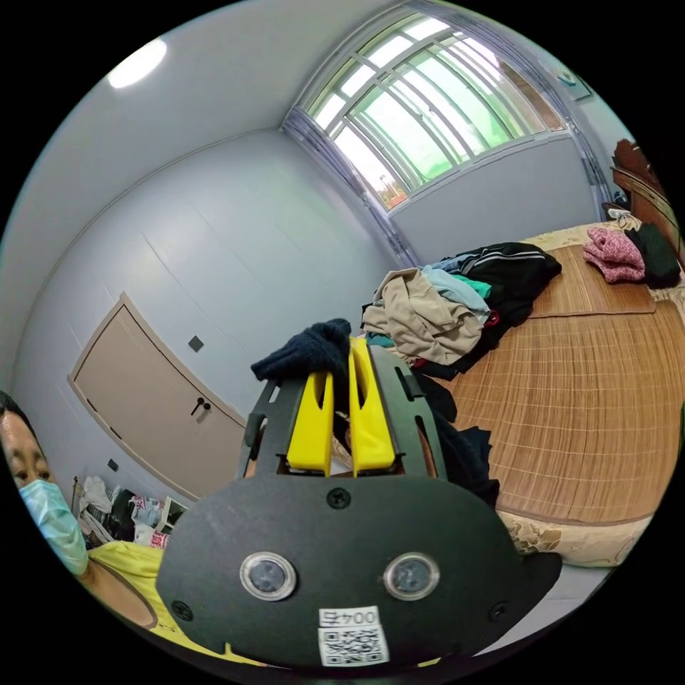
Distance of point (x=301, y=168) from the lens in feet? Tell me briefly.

In this image, the depth of point (x=301, y=168) is roughly 6.5ft.

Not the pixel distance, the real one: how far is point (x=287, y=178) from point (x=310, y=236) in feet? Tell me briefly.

The 3D distance between point (x=287, y=178) and point (x=310, y=236) comes to 3.0ft.

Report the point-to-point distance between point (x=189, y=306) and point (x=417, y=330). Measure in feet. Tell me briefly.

The estimated distance from point (x=417, y=330) to point (x=189, y=306) is 5.9ft.

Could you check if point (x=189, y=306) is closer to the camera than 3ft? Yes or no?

No.

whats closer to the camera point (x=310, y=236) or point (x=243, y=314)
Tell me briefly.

Of the two, point (x=310, y=236) and point (x=243, y=314), the one nearest the camera is point (x=243, y=314).

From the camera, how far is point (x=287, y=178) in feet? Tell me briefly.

Point (x=287, y=178) lies at roughly 6.2ft from the camera.

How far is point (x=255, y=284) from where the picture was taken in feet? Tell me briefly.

Point (x=255, y=284) has a depth from the camera of 5.8ft.

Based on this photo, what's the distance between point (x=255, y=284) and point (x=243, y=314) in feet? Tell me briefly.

Straight-line distance, point (x=255, y=284) to point (x=243, y=314): 1.0ft.

